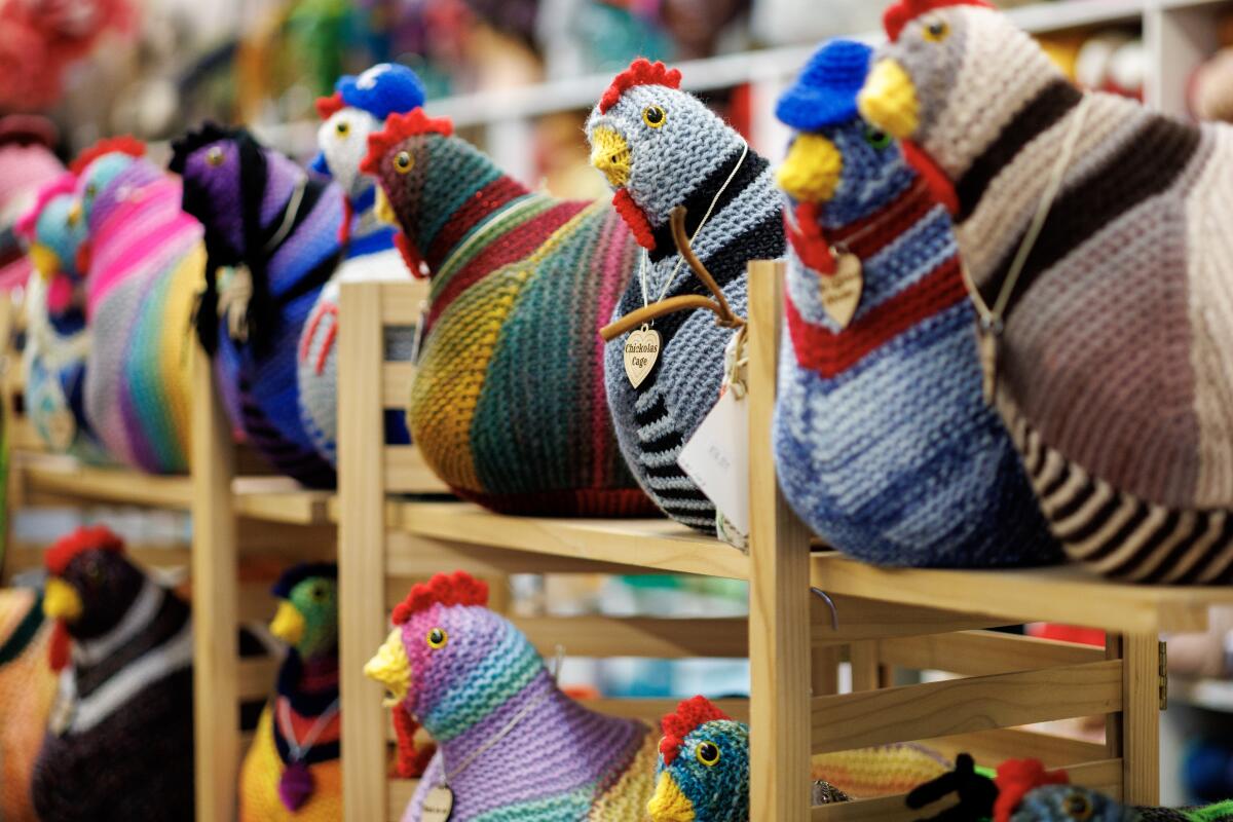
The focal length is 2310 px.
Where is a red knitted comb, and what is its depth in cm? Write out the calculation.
Location: (402, 134)
Edge pixels: (360, 162), (448, 117)
Apparent size = sqrt((448 - 360)**2 + (162 - 117)**2) = 99 px
Real size ~ 6.3 cm
Distance = focal length * real size / apparent size = 2310 * 6.3 / 99 = 147.0 cm
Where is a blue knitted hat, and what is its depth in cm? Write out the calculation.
Location: (826, 86)
Edge pixels: (791, 125), (863, 43)
Apparent size = sqrt((863 - 791)**2 + (125 - 43)**2) = 109 px
Real size ~ 5.2 cm
Distance = focal length * real size / apparent size = 2310 * 5.2 / 109 = 110.2 cm
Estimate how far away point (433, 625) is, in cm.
145.7
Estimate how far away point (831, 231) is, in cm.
110.5
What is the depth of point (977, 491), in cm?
108.5
